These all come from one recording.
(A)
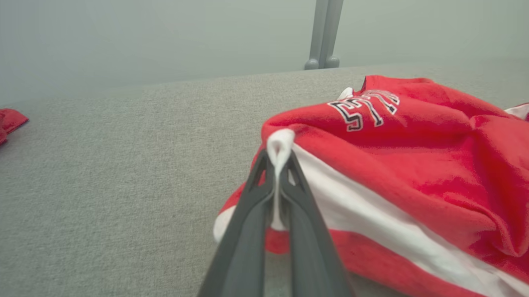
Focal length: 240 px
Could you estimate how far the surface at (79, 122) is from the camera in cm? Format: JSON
{"answer_cm": 27.2}

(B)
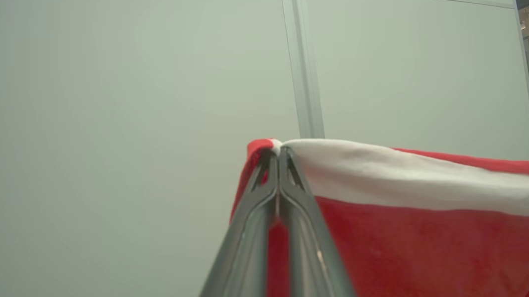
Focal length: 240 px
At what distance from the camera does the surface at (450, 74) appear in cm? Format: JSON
{"answer_cm": 78.4}

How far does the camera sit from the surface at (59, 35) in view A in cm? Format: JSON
{"answer_cm": 50.8}

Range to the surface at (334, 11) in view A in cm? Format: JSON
{"answer_cm": 58.9}

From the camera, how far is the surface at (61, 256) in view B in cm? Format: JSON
{"answer_cm": 42.8}

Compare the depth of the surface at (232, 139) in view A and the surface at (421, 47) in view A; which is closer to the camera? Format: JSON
{"answer": "surface at (232, 139) in view A"}

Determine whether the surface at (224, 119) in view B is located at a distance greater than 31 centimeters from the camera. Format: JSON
{"answer": true}

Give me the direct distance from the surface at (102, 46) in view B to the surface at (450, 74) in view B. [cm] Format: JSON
{"answer_cm": 99.5}

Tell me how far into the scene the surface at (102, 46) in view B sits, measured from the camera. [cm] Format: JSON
{"answer_cm": 47.8}

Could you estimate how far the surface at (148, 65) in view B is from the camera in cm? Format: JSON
{"answer_cm": 52.0}

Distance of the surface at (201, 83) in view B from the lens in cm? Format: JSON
{"answer_cm": 56.5}

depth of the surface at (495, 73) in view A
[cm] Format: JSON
{"answer_cm": 37.0}

